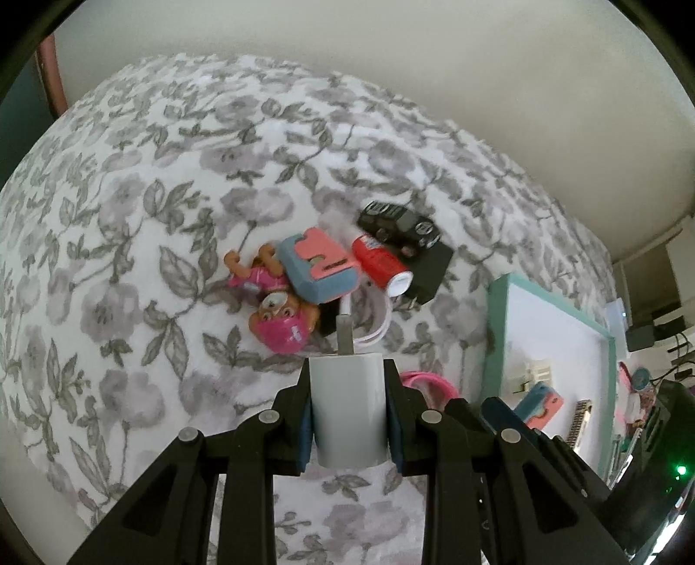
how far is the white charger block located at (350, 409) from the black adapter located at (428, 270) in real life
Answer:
15.2 cm
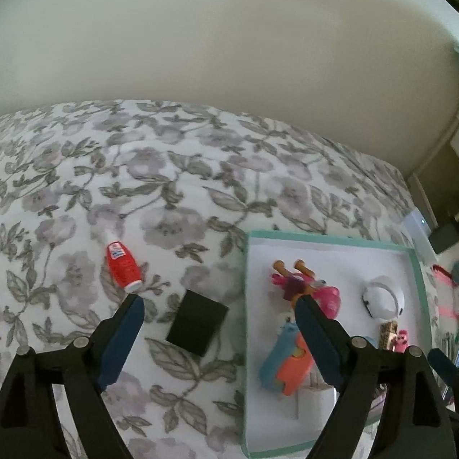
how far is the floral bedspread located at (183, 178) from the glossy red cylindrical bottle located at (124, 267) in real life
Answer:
14.6 cm
